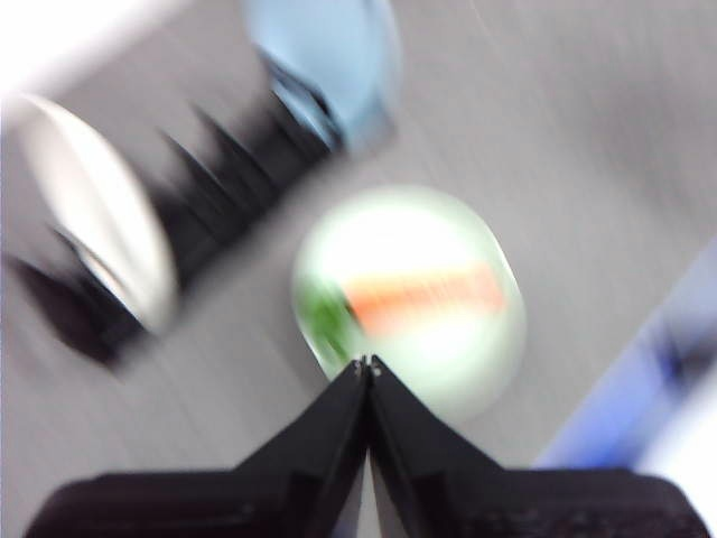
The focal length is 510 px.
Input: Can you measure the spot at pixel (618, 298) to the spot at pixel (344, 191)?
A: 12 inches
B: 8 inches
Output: A
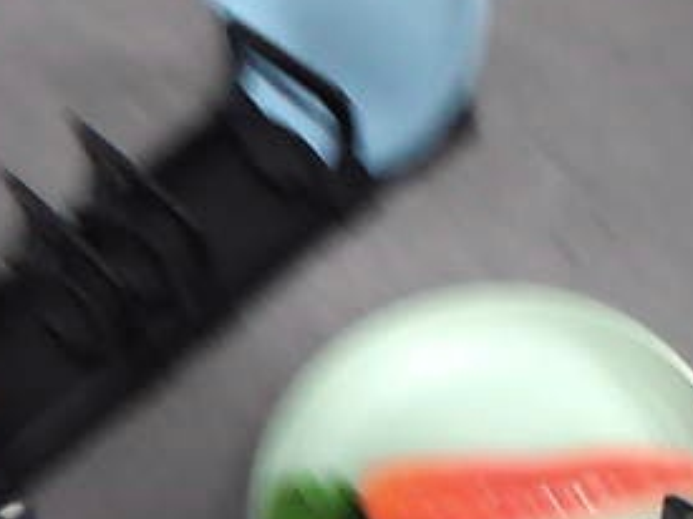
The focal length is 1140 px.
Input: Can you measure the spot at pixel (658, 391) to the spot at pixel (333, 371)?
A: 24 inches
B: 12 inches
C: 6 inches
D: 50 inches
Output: C
